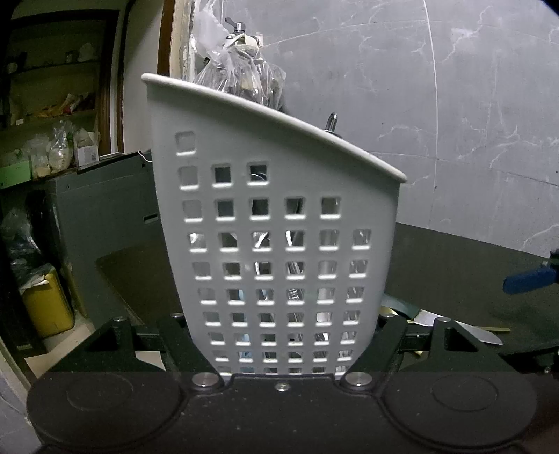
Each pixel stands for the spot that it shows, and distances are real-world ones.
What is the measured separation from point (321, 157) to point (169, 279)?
0.282 metres

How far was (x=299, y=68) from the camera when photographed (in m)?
0.530

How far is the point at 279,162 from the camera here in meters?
0.066

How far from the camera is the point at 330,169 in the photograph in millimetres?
66

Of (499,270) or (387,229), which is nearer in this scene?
(387,229)

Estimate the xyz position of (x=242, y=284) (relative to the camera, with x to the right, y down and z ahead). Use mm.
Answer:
(-12, 13, 84)

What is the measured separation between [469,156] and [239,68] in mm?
478

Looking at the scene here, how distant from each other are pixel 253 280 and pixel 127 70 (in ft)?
5.944

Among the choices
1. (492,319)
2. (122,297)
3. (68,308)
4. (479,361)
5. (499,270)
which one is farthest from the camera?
(68,308)

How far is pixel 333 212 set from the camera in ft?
0.244

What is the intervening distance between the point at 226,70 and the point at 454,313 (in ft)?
1.767

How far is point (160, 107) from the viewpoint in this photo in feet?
0.199

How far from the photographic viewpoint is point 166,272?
0.315 metres

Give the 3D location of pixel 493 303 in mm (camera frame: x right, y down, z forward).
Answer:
(246, 70, 224)

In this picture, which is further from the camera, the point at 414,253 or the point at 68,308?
the point at 68,308

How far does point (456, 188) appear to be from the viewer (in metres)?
0.410

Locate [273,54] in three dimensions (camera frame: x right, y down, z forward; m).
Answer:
(-0.020, -0.491, 0.555)

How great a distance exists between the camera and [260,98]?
46.0 cm

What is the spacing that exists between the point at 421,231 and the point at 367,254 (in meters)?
0.460

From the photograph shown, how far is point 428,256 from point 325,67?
45.5 cm

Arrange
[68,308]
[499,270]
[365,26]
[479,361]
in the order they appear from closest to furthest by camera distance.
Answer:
[479,361] → [499,270] → [365,26] → [68,308]

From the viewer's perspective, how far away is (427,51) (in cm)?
34.5

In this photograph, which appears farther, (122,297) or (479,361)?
(122,297)
